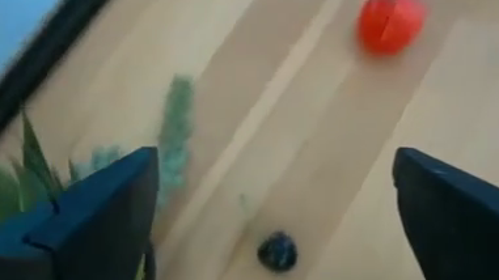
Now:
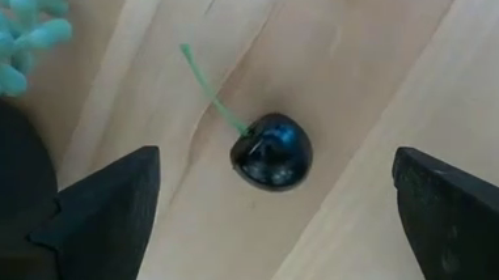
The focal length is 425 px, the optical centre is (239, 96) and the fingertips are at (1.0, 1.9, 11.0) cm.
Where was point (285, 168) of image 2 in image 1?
[287, 256]
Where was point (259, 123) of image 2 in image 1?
[273, 235]
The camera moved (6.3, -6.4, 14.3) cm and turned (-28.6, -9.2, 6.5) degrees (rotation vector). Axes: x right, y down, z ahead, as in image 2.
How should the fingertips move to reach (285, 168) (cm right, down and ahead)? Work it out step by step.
Match in image 1: (287, 256)
Lens distortion: small
Corrected for the turn = (287, 256) rotated by (28.6, 9.2, -6.5) degrees = (360, 28)
Parallax in y = 28 - 168 = -140 px
Pixels from centre = 28 - 96 = -68 px
Depth = (focal length * move down - pixels from centre * move ahead) / parallax = (425 * (-6.4) - (-68) * 14.3) / (-140) = (-2720 - (-972.4)) / (-140) = -1747.6 / (-140) = 12.5 cm
Right of the camera = (x - centre x) * depth / focal length = (285 - 239) * 12.5 / 425 = 1.4 cm
Down from the camera = (y - centre y) * depth / focal length = (168 - 96) * 12.5 / 425 = 2.1 cm
Offset = (right, down, depth) - fingertips = (1.4, 2.1, 12.5) - (1.0, 1.9, 11.0) = (0.4, 0.2, 1.5) cm
Would closing now pinch that exact spot? maybe
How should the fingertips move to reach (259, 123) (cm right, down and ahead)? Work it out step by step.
Match in image 1: (273, 235)
Lens distortion: small
Corrected for the turn = (273, 235) rotated by (28.6, 9.2, -6.5) degrees = (346, 9)
Parallax in y = 9 - 123 = -114 px
Pixels from centre = 9 - 96 = -87 px
Depth = (focal length * move down - pixels from centre * move ahead) / parallax = (425 * (-6.4) - (-87) * 14.3) / (-114) = (-2720 - (-1244.1)) / (-114) = -1475.9 / (-114) = 12.9 cm
Right of the camera = (x - centre x) * depth / focal length = (259 - 239) * 12.9 / 425 = 0.6 cm
Down from the camera = (y - centre y) * depth / focal length = (123 - 96) * 12.9 / 425 = 0.8 cm
Offset = (right, down, depth) - fingertips = (0.6, 0.8, 12.9) - (1.0, 1.9, 11.0) = (-0.4, -1.1, 1.9) cm
Would closing now pinch that exact spot? no
